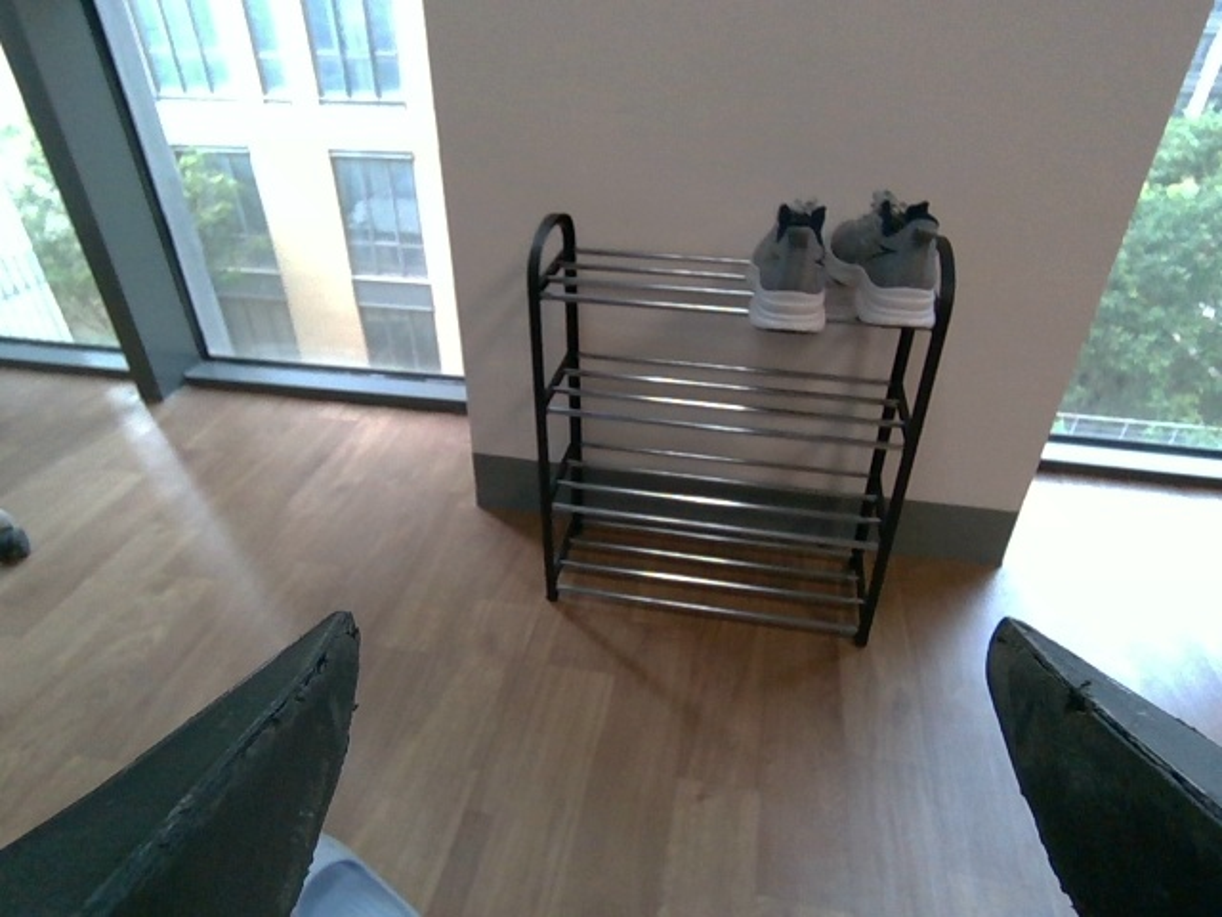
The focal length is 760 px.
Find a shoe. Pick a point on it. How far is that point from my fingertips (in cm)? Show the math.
Where the fingertips would meet: at (671, 638), depth ≈ 10.0 cm
Shoe: at (884, 256), depth ≈ 82.1 cm
Ahead = object depth - fingertip depth = 82.1 - 10.0 = 72.1 cm
Right of the fingertips ≈ 28.8 cm
Down from the fingertips ≈ -25.1 cm
Straight-line distance = √(ahead² + right² + down²) = √(72.1² + 28.8² + (-25.1)²) = 81.6 cm
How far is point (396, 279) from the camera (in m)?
1.67
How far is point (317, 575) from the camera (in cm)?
120.8
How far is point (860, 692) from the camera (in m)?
1.01
